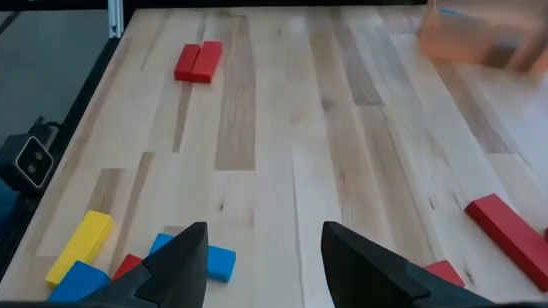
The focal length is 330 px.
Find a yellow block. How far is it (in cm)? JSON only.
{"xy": [82, 249], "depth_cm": 29.6}
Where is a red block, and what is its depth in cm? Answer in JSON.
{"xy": [511, 233], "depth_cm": 29.2}
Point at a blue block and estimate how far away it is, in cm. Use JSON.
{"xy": [84, 279], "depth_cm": 26.4}
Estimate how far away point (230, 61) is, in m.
0.502
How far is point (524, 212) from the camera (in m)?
0.321
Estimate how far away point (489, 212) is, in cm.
30.6
